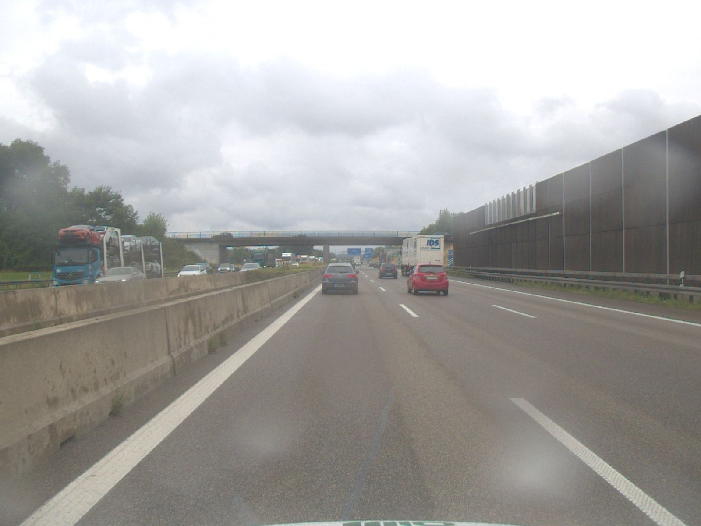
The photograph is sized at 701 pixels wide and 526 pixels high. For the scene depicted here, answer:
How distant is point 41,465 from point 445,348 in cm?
827

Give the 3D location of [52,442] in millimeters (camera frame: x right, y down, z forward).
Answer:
(-2272, 1306, 5444)

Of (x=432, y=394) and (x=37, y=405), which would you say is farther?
(x=432, y=394)

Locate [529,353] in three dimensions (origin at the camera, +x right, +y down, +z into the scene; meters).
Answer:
(3.05, 1.47, 12.02)

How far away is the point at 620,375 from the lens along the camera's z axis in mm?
9724

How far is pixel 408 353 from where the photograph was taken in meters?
12.1

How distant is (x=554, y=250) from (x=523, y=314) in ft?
94.3

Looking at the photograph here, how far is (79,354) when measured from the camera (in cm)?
626

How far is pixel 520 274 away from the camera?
52.7m

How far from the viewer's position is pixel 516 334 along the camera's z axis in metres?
15.3

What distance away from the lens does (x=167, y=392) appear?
824cm

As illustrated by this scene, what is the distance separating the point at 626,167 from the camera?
117ft

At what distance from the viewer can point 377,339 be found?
14063mm

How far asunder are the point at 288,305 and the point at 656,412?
17.7m

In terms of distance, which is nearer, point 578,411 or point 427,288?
point 578,411

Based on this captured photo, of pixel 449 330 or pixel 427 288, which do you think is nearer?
pixel 449 330

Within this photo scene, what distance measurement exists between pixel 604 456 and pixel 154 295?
19180 millimetres

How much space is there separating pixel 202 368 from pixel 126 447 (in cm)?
423

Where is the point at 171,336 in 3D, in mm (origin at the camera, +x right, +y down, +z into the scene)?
(-2362, 932, 9403)

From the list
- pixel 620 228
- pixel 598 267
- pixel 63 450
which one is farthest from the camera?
pixel 598 267

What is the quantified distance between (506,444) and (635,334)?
10669 mm

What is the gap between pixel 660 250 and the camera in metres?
32.0

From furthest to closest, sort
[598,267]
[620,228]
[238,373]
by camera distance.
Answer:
[598,267], [620,228], [238,373]
